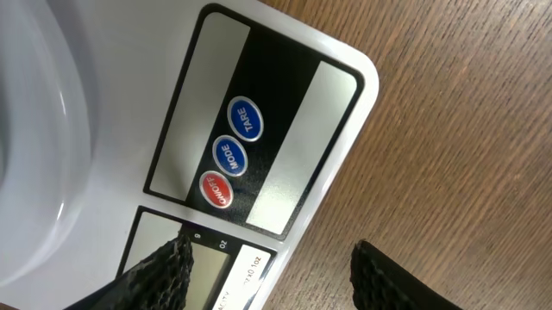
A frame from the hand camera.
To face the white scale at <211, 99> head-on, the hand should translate 2.0 centimeters to the left and 4.8 centimeters up.
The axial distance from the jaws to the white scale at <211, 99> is 1.9 centimeters.
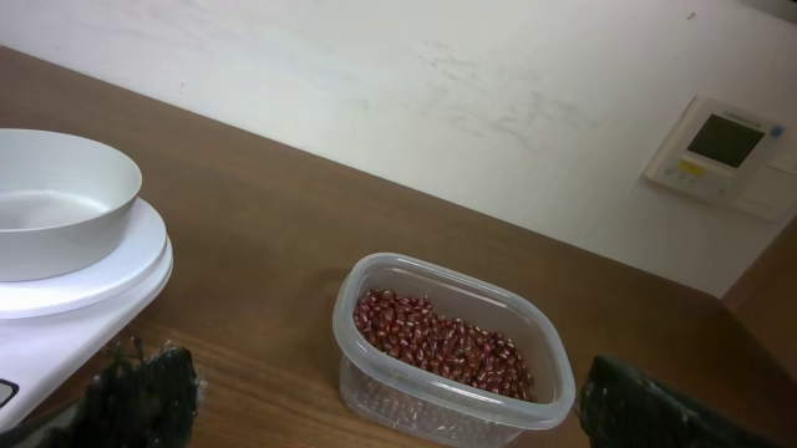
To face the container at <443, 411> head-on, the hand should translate 2.9 centimeters to the right and 13.5 centimeters down.
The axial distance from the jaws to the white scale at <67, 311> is 12.3 centimeters.
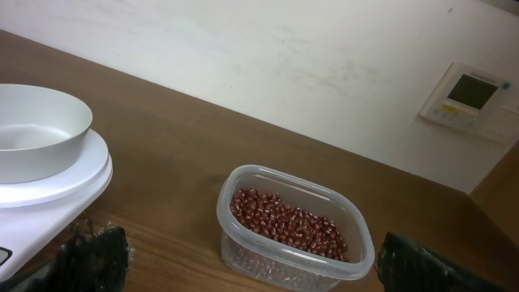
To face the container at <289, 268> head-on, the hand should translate 2.9 centimeters to the right and 13.5 centimeters down.
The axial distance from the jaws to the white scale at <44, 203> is 12.3 centimeters.
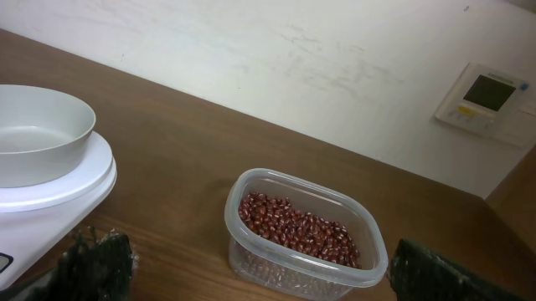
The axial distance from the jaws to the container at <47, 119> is 20.6 centimeters.
